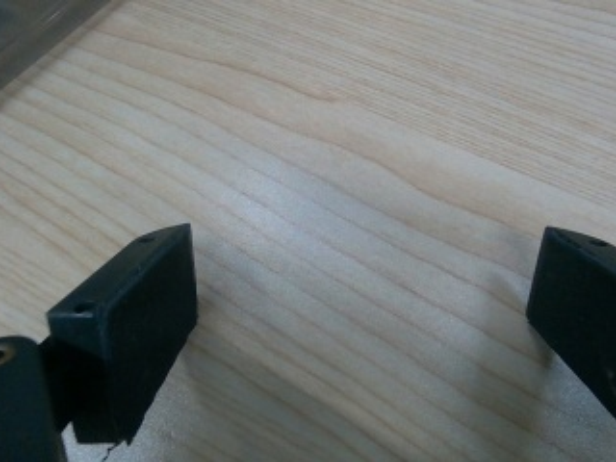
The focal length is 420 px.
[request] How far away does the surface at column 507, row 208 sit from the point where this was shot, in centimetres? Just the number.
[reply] 11.2
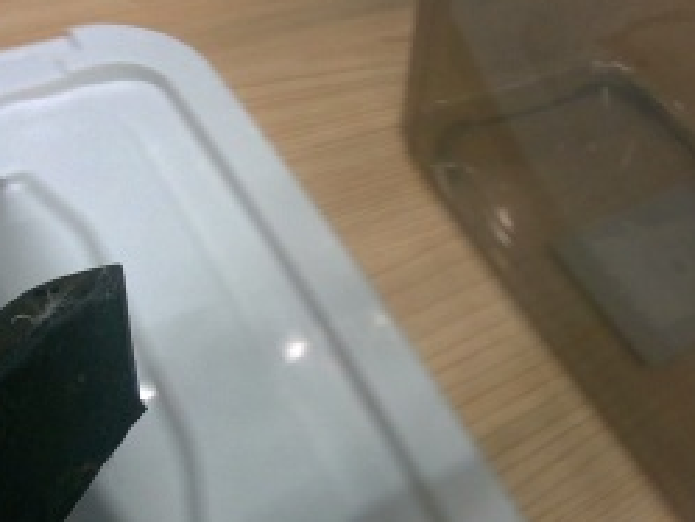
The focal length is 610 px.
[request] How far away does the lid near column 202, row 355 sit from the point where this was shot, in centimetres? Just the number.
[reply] 16.7
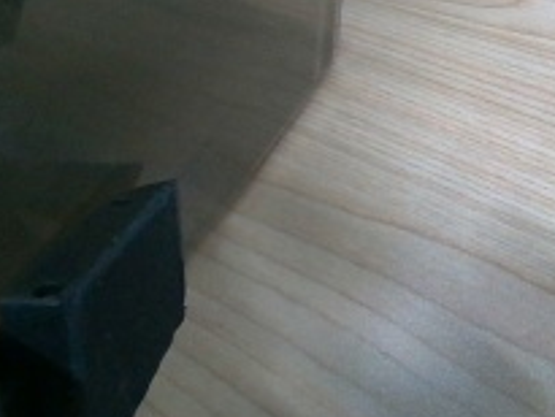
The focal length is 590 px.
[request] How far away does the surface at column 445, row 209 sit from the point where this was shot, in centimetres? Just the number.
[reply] 14.0
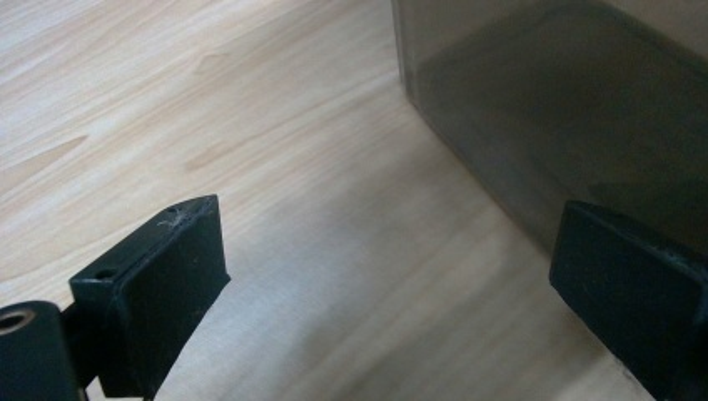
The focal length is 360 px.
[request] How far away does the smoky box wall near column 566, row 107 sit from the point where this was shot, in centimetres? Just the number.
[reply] 8.0
